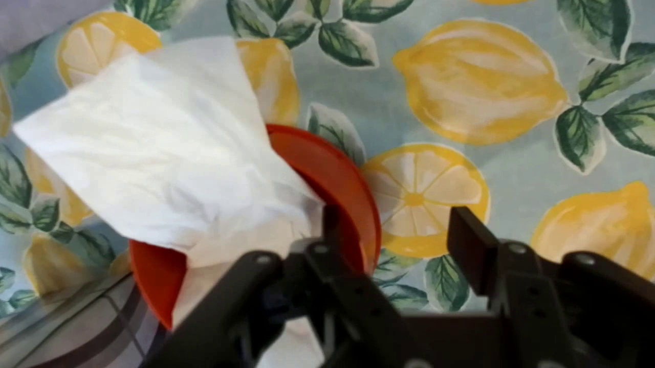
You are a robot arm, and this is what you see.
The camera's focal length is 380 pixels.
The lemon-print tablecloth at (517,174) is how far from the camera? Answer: 20.5 centimeters, roughly.
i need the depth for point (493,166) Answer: I'd estimate 20.6 centimeters.
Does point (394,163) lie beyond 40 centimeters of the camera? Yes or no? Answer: no
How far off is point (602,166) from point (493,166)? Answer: Around 5.3 centimeters, point to point.
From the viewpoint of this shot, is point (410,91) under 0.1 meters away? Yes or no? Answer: no
